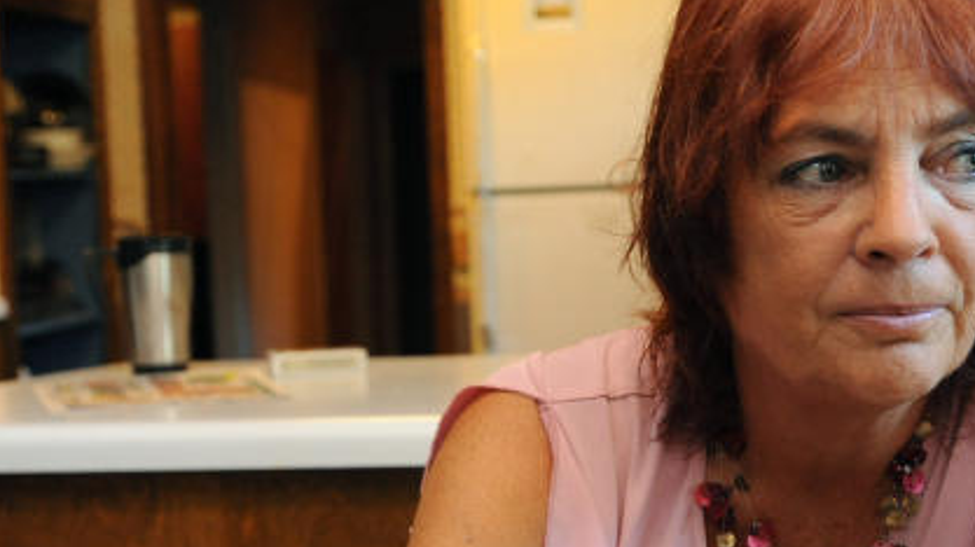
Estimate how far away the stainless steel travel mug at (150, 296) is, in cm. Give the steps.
Edge pixels: (154, 235), (158, 374)
True span ≈ 19.6 cm
Span in pixels = sqrt((158 - 154)^2 + (374 - 235)^2) = 139 px
Focal length ≈ 1650 px
Distance = focal length * true span / span in pixels = 1650 * 19.6 / 139 = 232.7 cm
